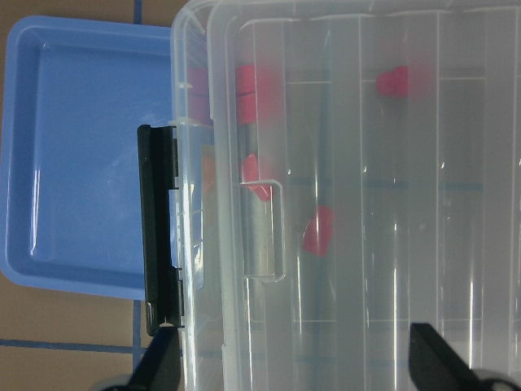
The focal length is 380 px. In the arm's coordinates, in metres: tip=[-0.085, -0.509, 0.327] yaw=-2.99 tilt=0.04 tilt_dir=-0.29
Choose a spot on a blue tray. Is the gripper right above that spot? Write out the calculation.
Blue tray: pixel (85, 81)
Spot straight below the gripper: (281, 218)
Gap right in the image ~ -0.246 m
Gap up in the image ~ 0.177 m
Image right, in the arm's axes = (cos(yaw), sin(yaw)) = (cos(-2.99), sin(-2.99)) = (-0.989, -0.151)
Image up, in the arm's axes = (-sin(yaw), cos(yaw)) = (0.151, -0.989)
Move = gap right * image right + gap up * image up = -0.246 * (-0.989, -0.151) + 0.177 * (0.151, -0.989) = (0.270, -0.138) m
Target = tip + move = (-0.085, -0.509) + (0.270, -0.138) = (0.185, -0.647) m
Length of the move = sqrt(0.270**2 + (-0.138)**2) = 0.303 m
Lined up (within 0.02 m)? 0.303 >= 0.02, so no
